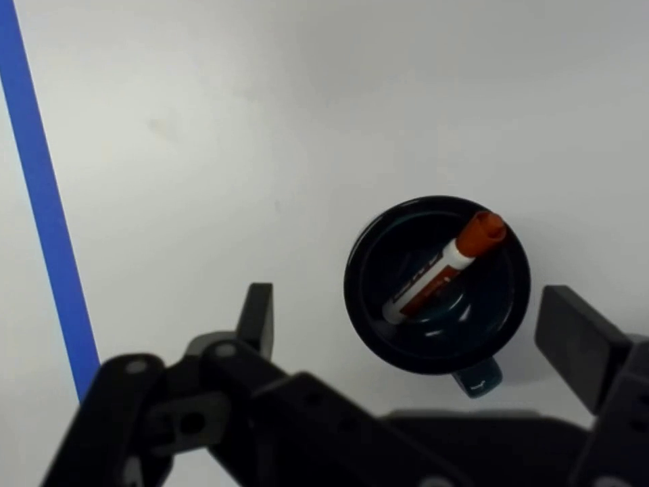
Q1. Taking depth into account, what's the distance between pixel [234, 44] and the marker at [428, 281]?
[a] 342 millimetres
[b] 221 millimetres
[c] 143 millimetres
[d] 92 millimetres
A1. b

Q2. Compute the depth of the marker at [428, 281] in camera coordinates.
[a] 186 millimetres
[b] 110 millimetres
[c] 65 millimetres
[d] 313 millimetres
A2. d

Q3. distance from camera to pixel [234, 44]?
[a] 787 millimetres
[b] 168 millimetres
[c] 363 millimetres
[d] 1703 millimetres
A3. c

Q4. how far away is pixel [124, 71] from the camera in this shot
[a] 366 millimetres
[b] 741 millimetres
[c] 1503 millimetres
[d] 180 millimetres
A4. a

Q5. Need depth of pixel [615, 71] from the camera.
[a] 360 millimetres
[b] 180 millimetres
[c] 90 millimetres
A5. a

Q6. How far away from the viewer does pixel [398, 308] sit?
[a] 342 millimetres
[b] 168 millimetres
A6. a

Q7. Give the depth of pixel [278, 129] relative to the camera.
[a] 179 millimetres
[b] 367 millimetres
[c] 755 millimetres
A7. b

